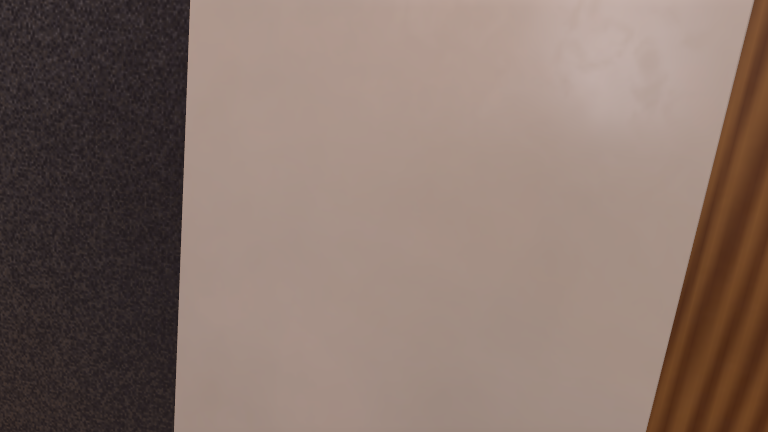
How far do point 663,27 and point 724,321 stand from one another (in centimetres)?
75.1

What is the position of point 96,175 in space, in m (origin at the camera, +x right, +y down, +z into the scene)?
(-0.522, -0.073, 0.717)

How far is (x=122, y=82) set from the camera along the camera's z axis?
0.685 m

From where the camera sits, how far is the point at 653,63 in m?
0.240

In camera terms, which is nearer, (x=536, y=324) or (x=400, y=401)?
(x=536, y=324)

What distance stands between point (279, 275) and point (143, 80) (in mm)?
585

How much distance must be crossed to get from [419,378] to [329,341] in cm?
7.1

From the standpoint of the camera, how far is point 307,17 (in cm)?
26.1

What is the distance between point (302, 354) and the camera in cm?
29.7

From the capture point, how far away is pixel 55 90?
70.3 cm

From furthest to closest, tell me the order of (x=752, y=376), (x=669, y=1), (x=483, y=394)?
(x=752, y=376) > (x=483, y=394) > (x=669, y=1)

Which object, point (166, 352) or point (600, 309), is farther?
point (166, 352)

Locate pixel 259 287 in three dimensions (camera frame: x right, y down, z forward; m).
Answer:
(-0.092, 0.053, 0.293)

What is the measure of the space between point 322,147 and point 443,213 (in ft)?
0.310

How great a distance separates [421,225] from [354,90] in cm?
10.1

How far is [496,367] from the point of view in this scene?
0.280 metres

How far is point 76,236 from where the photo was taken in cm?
74.1

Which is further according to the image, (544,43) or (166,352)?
(166,352)

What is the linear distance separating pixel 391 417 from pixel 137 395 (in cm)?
71.4

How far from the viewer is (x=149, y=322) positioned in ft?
2.455

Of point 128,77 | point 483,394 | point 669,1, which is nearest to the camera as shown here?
point 669,1

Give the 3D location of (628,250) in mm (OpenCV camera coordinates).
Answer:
(159, 22, 258)

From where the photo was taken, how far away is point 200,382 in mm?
311
